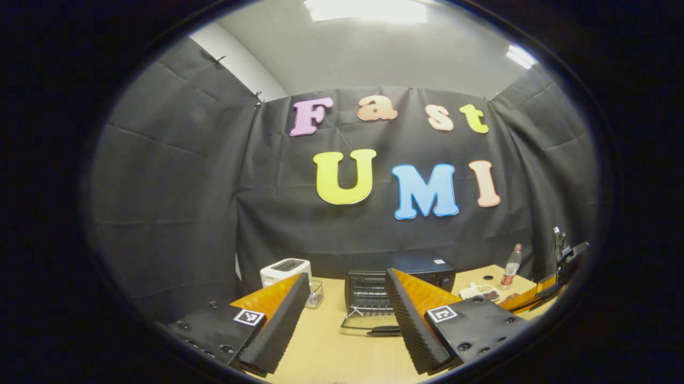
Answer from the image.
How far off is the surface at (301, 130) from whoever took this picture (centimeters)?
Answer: 102.8 centimeters
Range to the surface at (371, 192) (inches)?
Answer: 34.3 inches
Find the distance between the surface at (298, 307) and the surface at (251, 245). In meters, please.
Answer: 0.985 meters
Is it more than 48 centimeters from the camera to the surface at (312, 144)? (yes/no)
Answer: yes
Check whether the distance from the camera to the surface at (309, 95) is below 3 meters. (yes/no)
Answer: yes
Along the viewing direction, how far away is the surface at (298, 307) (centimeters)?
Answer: 10.1 centimeters
